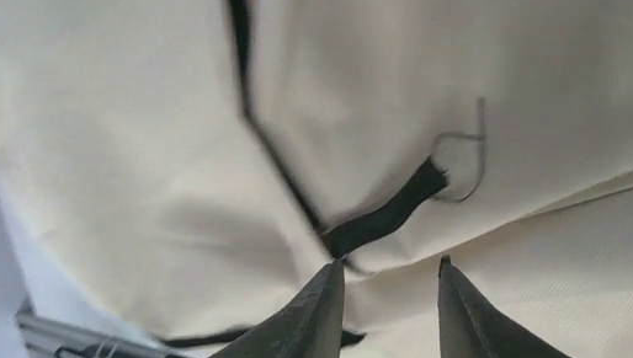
How far apart are pixel (241, 176) and pixel (228, 75) in real space, point to point? No need to be exact. Say it as you would aloud.
Answer:
Forty-three millimetres
How far apart are pixel (298, 122) and pixel (10, 251) in real space, point to point? No need to be exact. Say it as you would aloud.
Answer:
Six hundred ninety-three millimetres
How far apart are pixel (74, 10) and pixel (482, 96) in real space, point to point? No need to be exact. Say it as you would aloud.
Answer:
Two hundred fourteen millimetres
Am I right that pixel (475, 177) is closer to the camera than pixel (228, 75), or not? Answer yes or no.
Answer:
Yes
